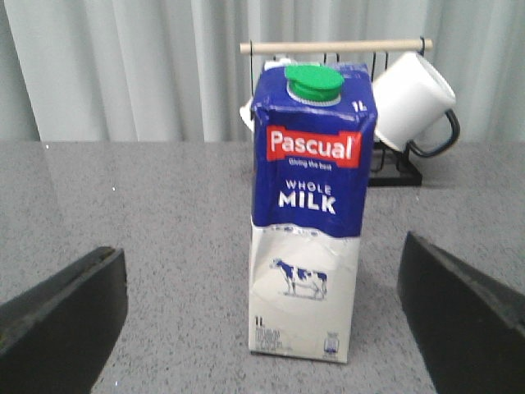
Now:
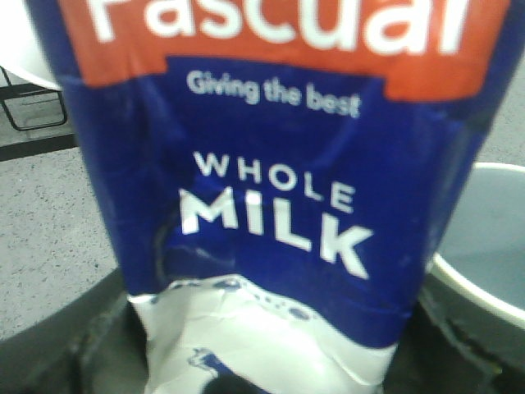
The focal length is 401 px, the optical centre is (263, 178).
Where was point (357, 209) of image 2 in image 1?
moved
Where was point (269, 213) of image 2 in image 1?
moved
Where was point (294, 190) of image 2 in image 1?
moved
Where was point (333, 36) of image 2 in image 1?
moved
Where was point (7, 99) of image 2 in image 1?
hidden
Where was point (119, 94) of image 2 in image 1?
moved
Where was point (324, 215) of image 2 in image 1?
moved
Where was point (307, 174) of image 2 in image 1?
moved
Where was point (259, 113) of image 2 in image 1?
moved
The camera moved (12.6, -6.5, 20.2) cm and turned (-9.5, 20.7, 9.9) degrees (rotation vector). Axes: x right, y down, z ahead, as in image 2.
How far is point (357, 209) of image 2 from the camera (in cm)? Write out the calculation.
Match in image 1: it moved, so can't triangulate
Depth ≈ 6.6 cm
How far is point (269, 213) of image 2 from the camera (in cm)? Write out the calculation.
Match in image 1: it moved, so can't triangulate
Depth ≈ 7.3 cm
